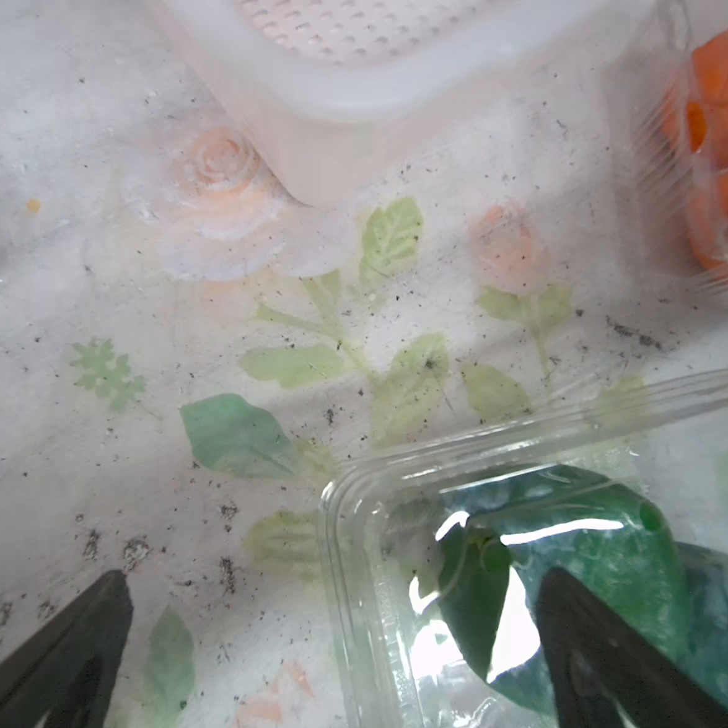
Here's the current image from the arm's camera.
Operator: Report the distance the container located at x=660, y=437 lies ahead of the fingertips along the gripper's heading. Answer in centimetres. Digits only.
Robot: 10
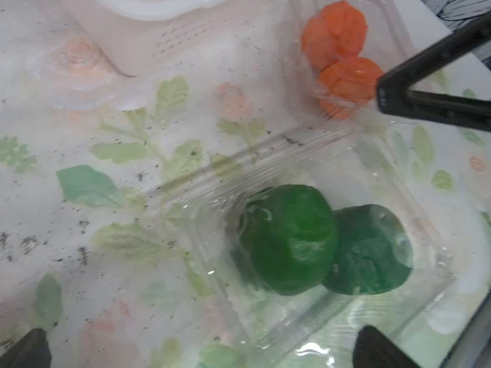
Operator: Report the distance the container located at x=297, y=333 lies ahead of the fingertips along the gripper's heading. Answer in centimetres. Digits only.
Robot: 9
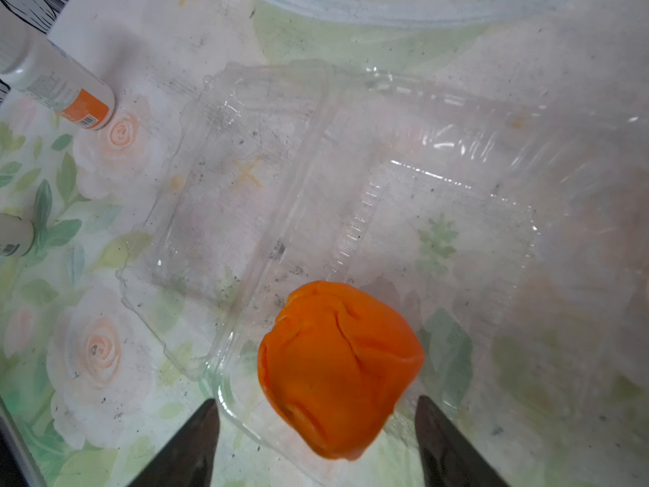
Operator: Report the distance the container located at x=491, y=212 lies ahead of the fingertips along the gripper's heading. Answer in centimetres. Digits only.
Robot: 9
